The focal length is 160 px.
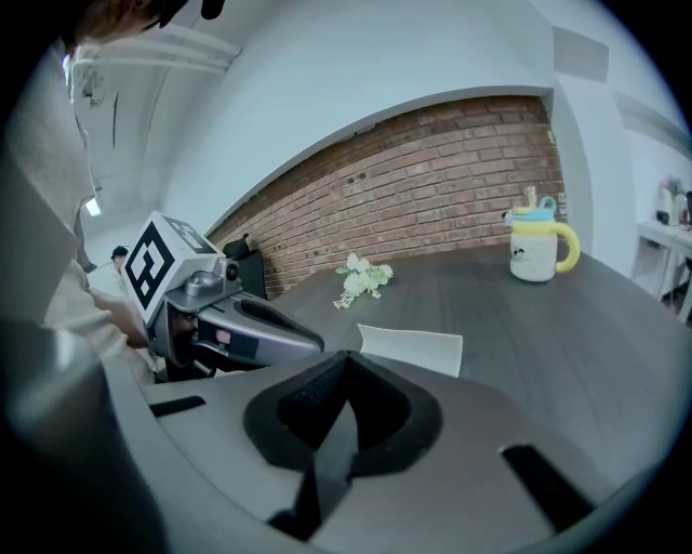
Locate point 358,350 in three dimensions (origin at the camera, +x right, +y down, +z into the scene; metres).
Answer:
(0.019, 0.138, 0.282)

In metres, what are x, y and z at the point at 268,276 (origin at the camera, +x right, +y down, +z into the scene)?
(-0.734, 0.019, 1.431)

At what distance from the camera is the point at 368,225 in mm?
879

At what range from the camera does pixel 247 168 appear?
3.023 ft

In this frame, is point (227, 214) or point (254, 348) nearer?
point (254, 348)

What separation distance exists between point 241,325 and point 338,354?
0.254 feet

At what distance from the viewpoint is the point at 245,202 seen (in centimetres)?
121.0

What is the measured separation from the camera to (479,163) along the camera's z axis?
0.54 metres

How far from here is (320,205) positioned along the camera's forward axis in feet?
3.12

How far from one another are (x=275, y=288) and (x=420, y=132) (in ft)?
5.10

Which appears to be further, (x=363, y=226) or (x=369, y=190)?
(x=363, y=226)

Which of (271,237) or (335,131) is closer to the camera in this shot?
(335,131)

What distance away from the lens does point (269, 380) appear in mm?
63

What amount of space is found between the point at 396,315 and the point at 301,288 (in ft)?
1.66

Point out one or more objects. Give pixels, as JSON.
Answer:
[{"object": "lid", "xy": [413, 347]}]

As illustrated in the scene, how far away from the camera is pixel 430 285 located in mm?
420

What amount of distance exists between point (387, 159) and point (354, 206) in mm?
301

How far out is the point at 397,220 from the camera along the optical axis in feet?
2.64
